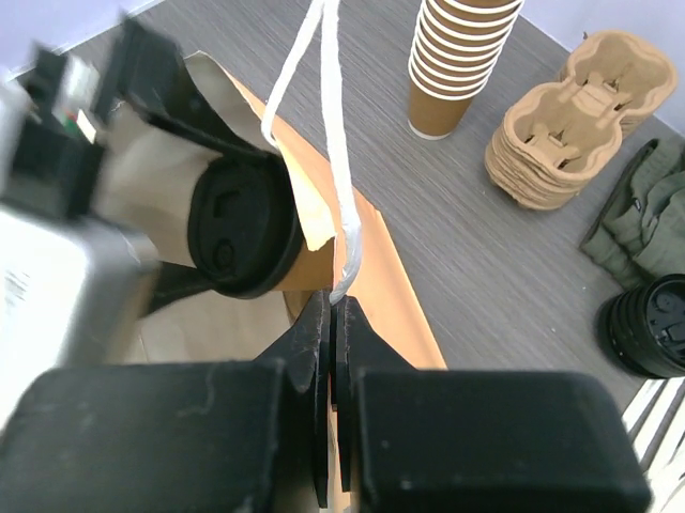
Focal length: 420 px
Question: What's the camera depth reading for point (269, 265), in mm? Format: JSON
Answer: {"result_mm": 226}

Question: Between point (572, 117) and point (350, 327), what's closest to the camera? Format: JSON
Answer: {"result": "point (350, 327)"}

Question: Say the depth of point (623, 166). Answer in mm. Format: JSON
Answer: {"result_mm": 519}

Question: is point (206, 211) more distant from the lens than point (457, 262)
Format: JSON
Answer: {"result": false}

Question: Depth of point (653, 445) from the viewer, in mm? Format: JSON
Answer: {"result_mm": 401}

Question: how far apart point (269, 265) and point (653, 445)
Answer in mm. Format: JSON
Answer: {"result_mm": 421}

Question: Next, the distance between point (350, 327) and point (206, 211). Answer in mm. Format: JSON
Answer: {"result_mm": 166}

